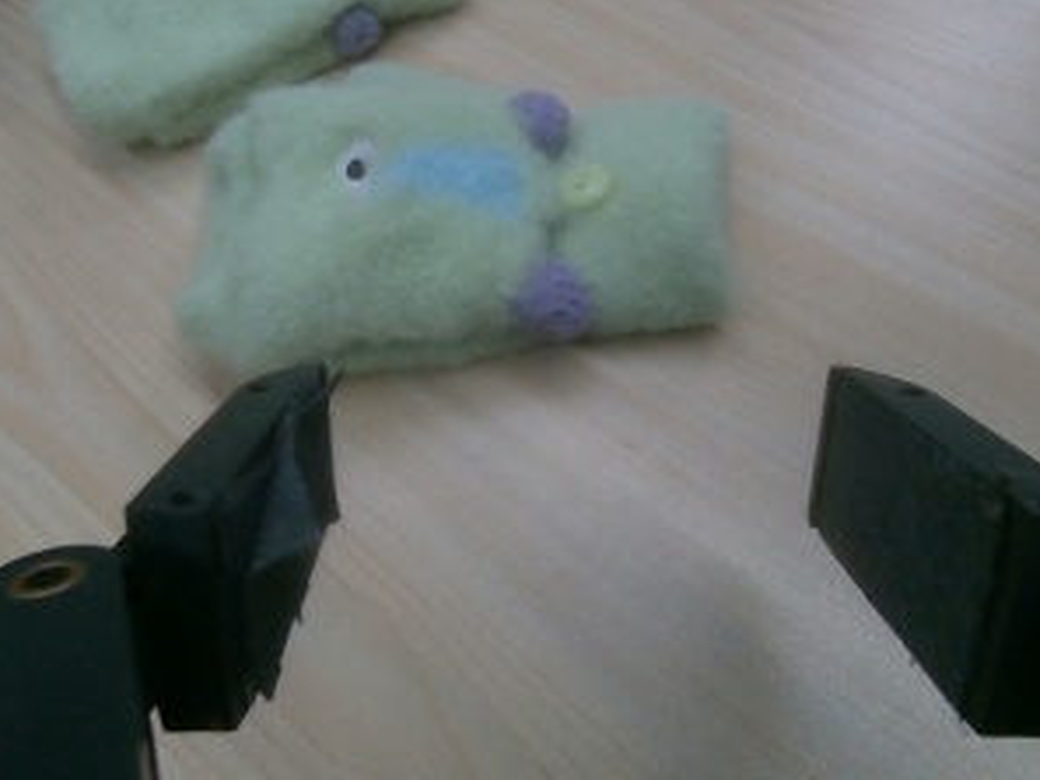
need width of the green mitten at column 449, row 225
a. 1.1 inches
b. 1.7 inches
c. 3.6 inches
d. 2.4 inches
-> d
Quick question, how long is the green mitten at column 449, row 225?
a. 4.4 inches
b. 2.9 inches
-> a
